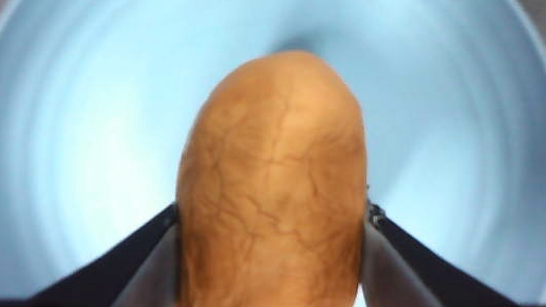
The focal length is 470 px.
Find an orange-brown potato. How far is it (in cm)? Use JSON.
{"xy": [270, 193], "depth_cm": 10.7}
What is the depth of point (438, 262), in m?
0.096
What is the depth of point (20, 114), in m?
0.159
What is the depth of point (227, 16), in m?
0.162
